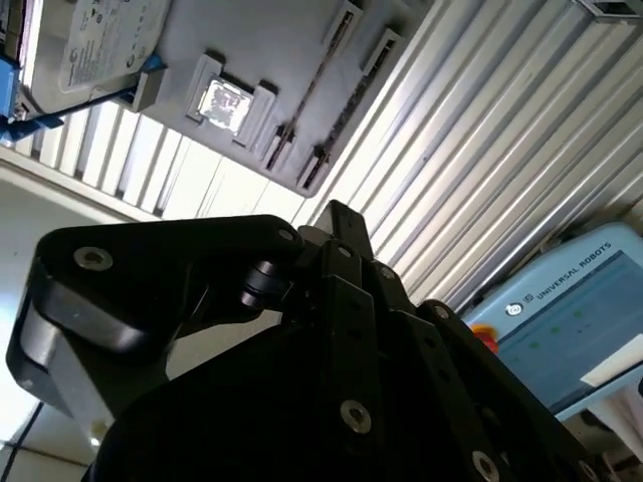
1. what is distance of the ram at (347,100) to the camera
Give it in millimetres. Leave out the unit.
327
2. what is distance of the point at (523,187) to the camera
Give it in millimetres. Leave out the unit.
370
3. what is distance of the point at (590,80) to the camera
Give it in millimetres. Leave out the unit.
320
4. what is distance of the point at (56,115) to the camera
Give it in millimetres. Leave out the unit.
228
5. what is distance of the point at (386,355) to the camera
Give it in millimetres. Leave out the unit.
94
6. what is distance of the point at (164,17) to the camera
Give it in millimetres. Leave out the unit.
291
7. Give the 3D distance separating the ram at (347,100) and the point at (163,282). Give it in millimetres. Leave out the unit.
283
